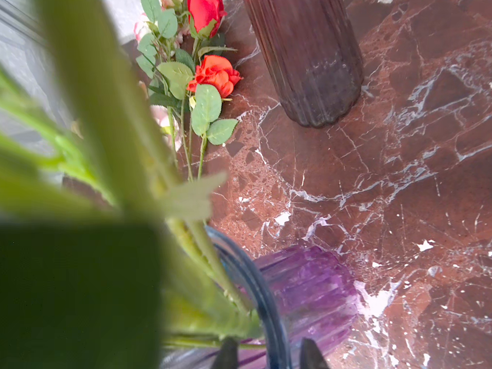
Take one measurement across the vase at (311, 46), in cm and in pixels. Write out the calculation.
Real size ≈ 8.7 cm
Opposite edges: (266, 63), (353, 32)
Apparent size = √((353 - 266)² + (63 - 32)²) = 92 px
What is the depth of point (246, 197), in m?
0.35
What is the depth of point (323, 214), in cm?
29.7
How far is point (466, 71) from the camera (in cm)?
25.9
